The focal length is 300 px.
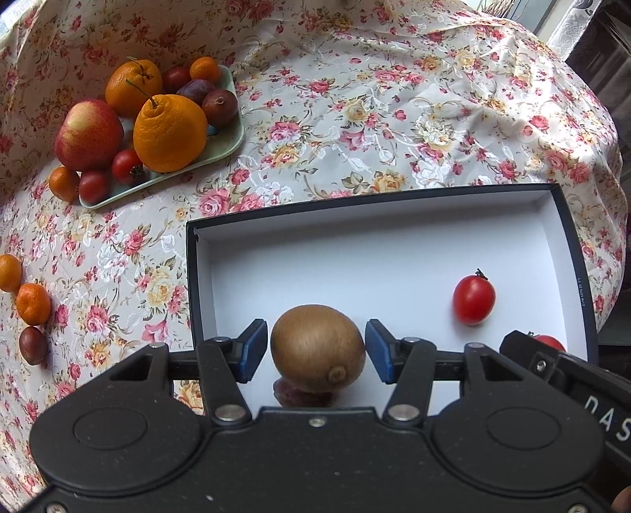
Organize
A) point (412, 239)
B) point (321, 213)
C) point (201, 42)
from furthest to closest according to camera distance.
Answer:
point (201, 42) → point (412, 239) → point (321, 213)

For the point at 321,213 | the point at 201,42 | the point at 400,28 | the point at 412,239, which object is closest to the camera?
the point at 321,213

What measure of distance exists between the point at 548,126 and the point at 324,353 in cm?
36.2

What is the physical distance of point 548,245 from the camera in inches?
9.14

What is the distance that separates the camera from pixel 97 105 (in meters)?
0.19

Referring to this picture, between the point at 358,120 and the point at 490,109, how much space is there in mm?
150

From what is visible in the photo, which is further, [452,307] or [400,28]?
[400,28]

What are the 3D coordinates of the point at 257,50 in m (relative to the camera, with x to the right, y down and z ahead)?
(-0.068, -0.233, 0.268)

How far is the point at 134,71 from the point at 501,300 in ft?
1.33

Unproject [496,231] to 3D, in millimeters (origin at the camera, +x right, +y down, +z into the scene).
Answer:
(163, -23, 232)

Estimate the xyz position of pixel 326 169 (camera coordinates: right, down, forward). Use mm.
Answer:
(7, -75, 245)

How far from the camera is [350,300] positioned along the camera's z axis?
0.699 ft

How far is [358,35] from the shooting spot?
0.998 ft

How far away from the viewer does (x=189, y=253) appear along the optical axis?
0.587 ft

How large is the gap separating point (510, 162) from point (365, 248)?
200mm

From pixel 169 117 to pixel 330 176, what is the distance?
143 mm

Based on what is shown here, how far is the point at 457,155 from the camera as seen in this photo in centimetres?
25.2

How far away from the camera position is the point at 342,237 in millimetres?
225

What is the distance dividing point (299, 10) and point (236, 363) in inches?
14.24

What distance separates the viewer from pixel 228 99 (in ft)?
0.75

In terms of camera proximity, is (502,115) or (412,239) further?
(502,115)

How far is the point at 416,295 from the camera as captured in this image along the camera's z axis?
216 mm

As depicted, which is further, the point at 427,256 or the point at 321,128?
the point at 321,128
